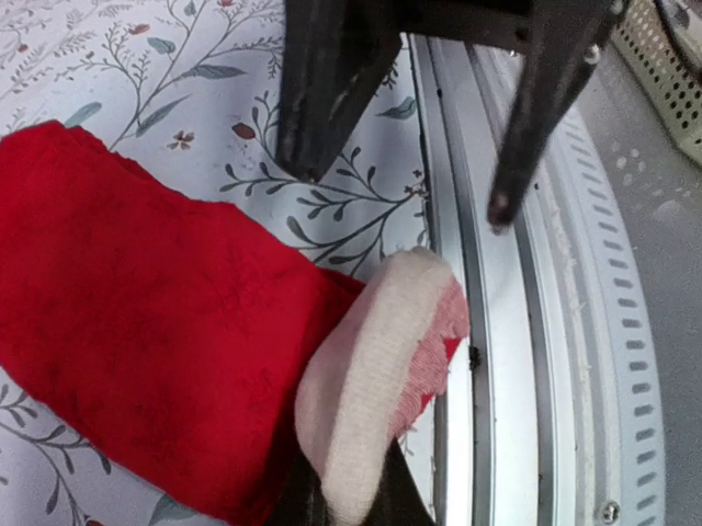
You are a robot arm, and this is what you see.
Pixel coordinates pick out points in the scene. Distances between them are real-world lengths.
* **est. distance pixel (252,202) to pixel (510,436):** 124 millimetres
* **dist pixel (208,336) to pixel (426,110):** 146 millimetres
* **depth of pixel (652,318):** 152 millimetres
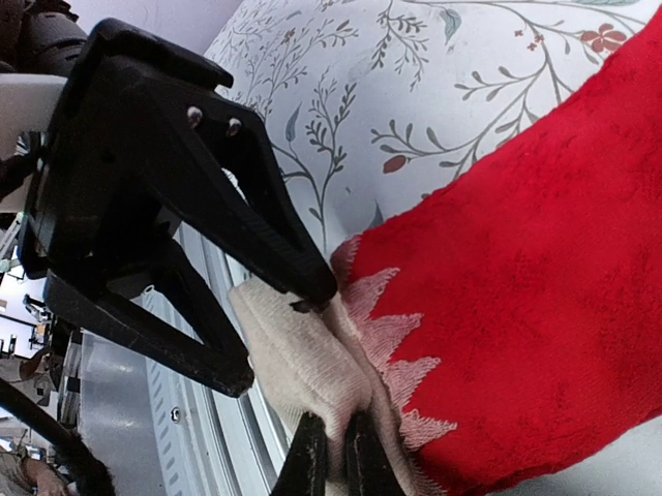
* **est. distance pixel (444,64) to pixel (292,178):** 92 millimetres
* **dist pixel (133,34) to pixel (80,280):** 77 millimetres
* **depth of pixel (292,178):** 176 millimetres
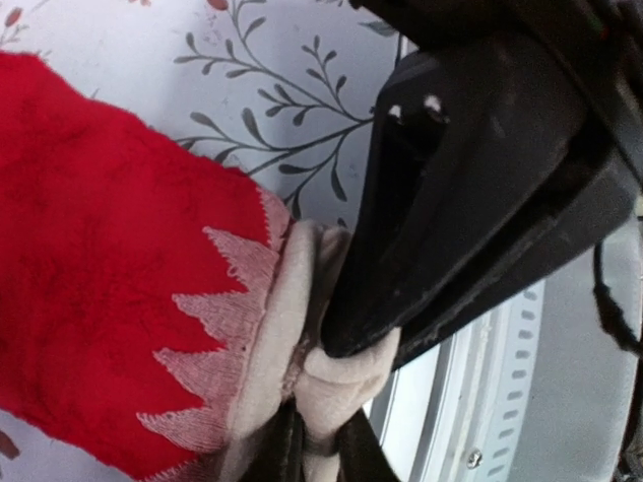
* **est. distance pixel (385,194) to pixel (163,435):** 80 millimetres
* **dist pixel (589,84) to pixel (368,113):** 85 millimetres
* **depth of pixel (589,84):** 45 millimetres
